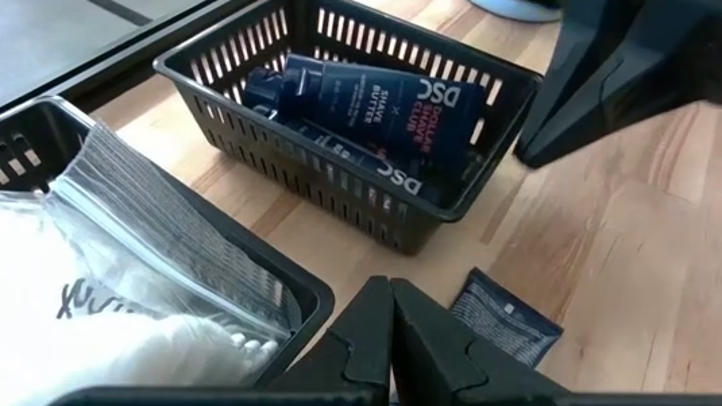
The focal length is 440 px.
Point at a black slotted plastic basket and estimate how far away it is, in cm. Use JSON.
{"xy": [307, 22], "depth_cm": 26.1}
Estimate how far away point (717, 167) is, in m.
0.260
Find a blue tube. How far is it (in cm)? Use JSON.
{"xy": [408, 111], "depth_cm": 21.1}
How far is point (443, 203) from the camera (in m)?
0.219
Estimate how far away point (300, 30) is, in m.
0.264
